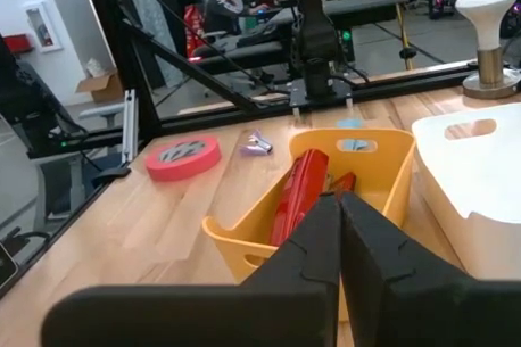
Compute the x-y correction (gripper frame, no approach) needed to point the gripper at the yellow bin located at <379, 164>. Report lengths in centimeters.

right by 7.2 cm and down by 10.8 cm

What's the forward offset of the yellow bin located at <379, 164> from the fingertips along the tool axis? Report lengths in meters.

0.279 m

